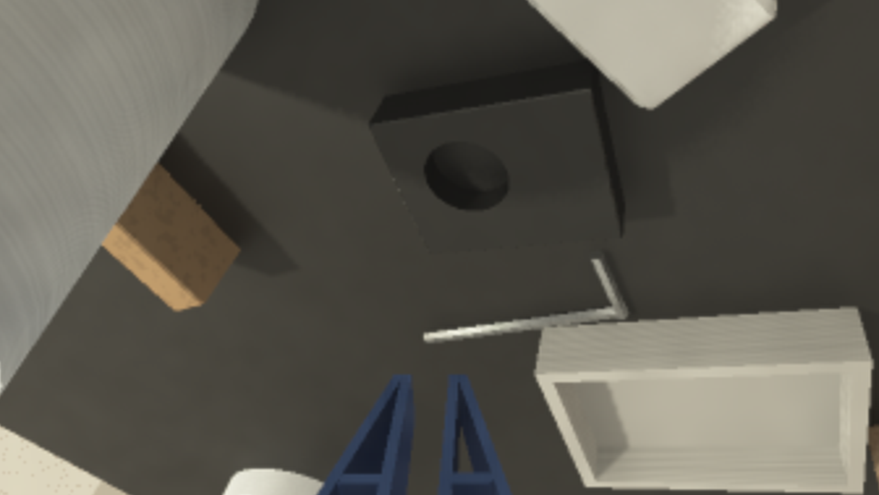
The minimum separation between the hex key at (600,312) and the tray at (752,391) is 0.3 cm.
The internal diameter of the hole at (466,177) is 2.4 cm.
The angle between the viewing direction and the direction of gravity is 47°.
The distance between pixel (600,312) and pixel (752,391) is 6.5 cm.
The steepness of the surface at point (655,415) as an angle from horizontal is 0°.
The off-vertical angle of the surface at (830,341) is 0°.
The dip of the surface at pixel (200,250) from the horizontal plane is 90°.
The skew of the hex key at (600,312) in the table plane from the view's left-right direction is 27°.
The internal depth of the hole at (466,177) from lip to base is 0.9 cm.
